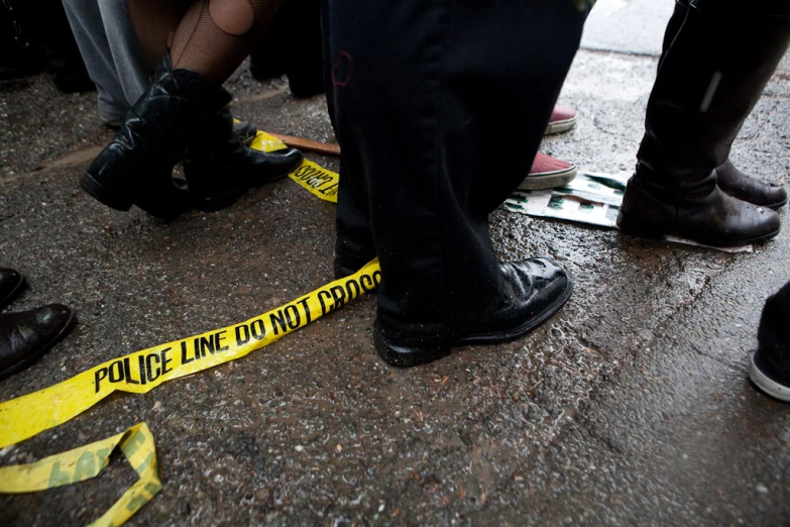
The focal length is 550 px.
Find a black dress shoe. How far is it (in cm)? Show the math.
Position in the image: (502, 323)
Edges: (387, 361), (569, 279)
Apparent span = sqrt((569 - 387)^2 + (361 - 279)^2) = 200 px
Actual span: about 28.4 cm
Depth = focal length * actual span / apparent span = 550 * 28.4 / 200 = 78.1 cm
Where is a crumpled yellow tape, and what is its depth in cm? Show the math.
Position in the image: (304, 171)
Edges: (255, 135), (336, 194)
Apparent span = sqrt((336 - 255)^2 + (194 - 135)^2) = 100 px
Actual span: about 21.2 cm
Depth = focal length * actual span / apparent span = 550 * 21.2 / 100 = 116.6 cm
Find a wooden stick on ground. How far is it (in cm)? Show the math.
Position in the image: (309, 144)
Edges: (267, 132), (339, 151)
Apparent span = sqrt((339 - 267)^2 + (151 - 132)^2) = 74 px
Actual span: about 17.1 cm
Depth = focal length * actual span / apparent span = 550 * 17.1 / 74 = 127.1 cm
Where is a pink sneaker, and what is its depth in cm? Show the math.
Position in the image: (548, 173)
Edges: (519, 185), (576, 167)
Apparent span = sqrt((576 - 519)^2 + (185 - 167)^2) = 60 px
Actual span: about 11.8 cm
Depth = focal length * actual span / apparent span = 550 * 11.8 / 60 = 108.2 cm
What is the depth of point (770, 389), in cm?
69.2
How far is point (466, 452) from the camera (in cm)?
65.7
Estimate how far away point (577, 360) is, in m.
0.755
